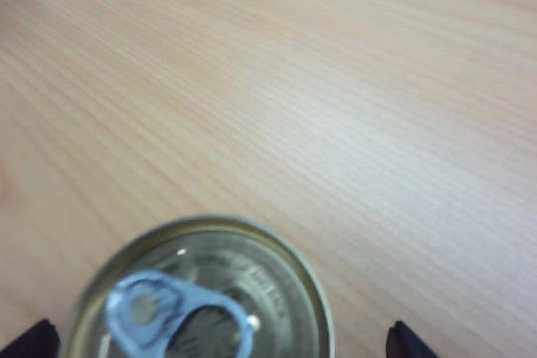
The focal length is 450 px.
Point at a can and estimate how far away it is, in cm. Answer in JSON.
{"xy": [229, 257], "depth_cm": 10.2}
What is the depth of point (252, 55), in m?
0.192
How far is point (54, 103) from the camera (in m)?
0.187
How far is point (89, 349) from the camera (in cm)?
9.4
